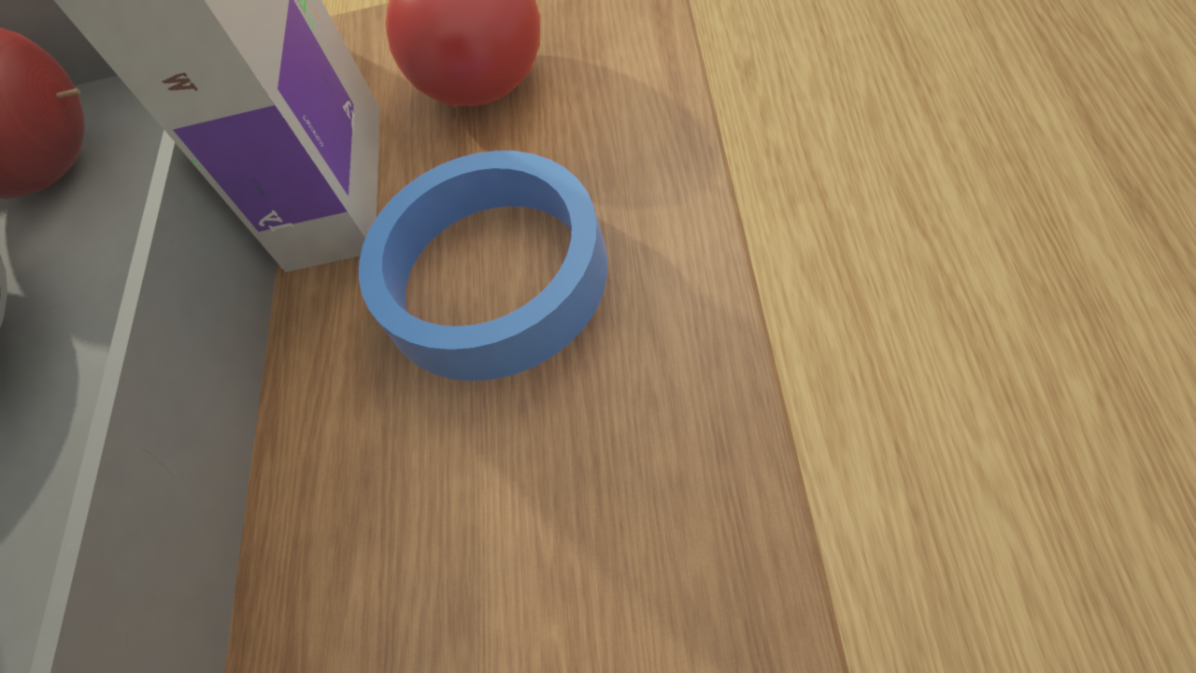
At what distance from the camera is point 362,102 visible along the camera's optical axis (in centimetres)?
39.0

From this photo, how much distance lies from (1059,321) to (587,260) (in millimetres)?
850

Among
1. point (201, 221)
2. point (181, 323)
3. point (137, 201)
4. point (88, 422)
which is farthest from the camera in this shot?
point (137, 201)

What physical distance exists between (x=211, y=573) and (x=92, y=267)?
185mm

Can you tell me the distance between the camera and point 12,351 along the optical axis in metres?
0.374

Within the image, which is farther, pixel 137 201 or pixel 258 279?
pixel 137 201

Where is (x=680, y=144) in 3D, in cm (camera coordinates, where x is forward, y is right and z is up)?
(36.7, 3.6, 8.3)

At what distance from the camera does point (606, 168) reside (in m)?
0.368

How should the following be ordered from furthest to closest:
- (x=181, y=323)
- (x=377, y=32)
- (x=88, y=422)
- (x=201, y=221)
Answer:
(x=377, y=32), (x=88, y=422), (x=201, y=221), (x=181, y=323)

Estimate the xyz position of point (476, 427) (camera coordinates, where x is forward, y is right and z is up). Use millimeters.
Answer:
(313, -45, -34)

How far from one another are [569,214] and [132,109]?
27.3cm

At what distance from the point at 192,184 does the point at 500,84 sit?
134 millimetres

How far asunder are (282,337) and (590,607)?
0.574 feet

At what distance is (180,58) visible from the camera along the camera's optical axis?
10.85 inches

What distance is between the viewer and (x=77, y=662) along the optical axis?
0.222 metres

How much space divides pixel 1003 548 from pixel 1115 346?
27.7cm

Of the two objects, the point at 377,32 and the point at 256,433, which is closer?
the point at 256,433

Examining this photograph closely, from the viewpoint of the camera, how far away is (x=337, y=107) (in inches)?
14.06

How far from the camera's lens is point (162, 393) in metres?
0.278

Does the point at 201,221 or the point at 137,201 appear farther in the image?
the point at 137,201

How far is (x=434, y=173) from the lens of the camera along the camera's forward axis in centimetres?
35.2

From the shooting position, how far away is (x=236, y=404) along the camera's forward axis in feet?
1.054

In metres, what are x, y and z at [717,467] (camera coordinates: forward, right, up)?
(0.287, 0.040, -0.044)
